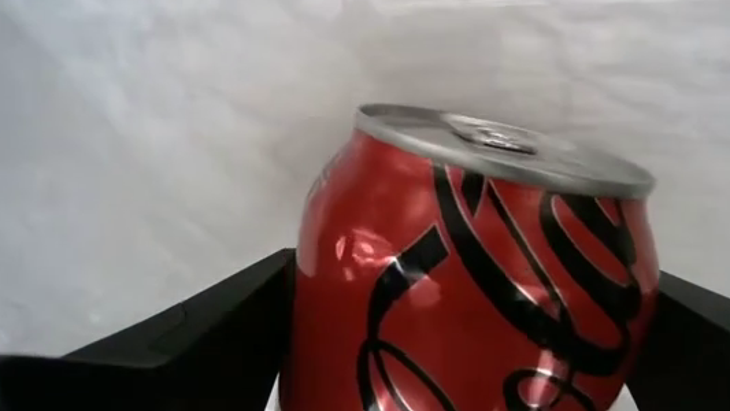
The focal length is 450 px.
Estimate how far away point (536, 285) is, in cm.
7.2
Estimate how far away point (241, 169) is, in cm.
12.9
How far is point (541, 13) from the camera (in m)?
0.112
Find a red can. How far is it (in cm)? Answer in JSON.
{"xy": [471, 288], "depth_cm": 7.2}
